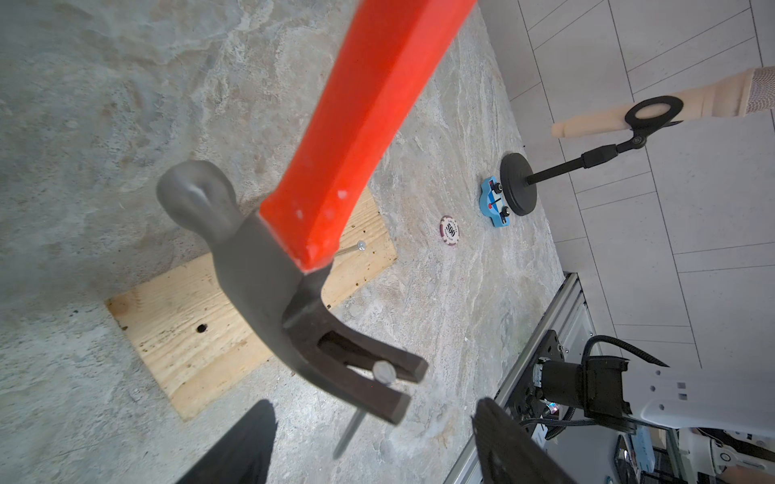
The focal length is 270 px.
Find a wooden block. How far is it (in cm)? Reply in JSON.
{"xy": [195, 341], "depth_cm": 16.2}
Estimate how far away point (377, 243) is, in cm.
25.3
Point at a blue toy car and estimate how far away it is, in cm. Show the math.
Location: (493, 207)
Edge pixels: (485, 179), (499, 226)
Size in pixels = sqrt((499 - 485)**2 + (226 - 179)**2) = 49 px
Real size ~ 7.5 cm
Depth = focal length * real size / size in pixels = 270 * 7.5 / 49 = 41.3 cm
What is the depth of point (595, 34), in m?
0.480
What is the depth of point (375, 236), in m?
0.253
